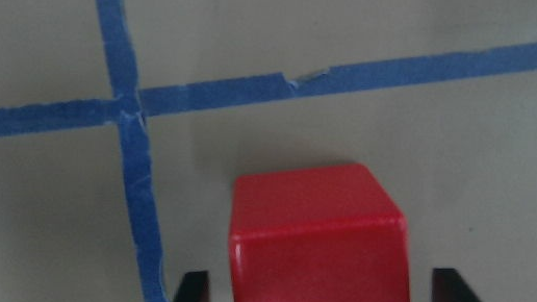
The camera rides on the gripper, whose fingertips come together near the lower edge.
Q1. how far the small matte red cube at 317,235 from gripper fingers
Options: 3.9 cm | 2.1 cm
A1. 3.9 cm

